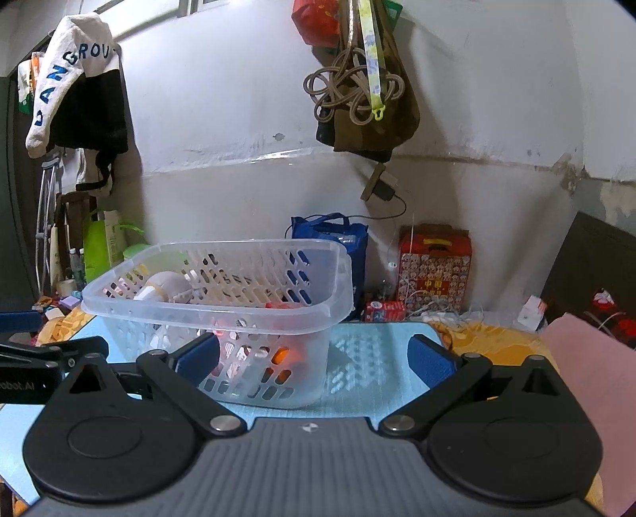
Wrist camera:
<question>Give the depth of the basket @ (223, 318) relative to the camera. Use a full sentence.</question>
<answer>The basket @ (223, 318) appears at a camera distance of 21.4 cm.</answer>
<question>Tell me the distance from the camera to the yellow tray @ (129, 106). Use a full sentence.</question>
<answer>I can't see the yellow tray here.</answer>
<question>Locate a red box with one point.</question>
<answer>(435, 267)</answer>
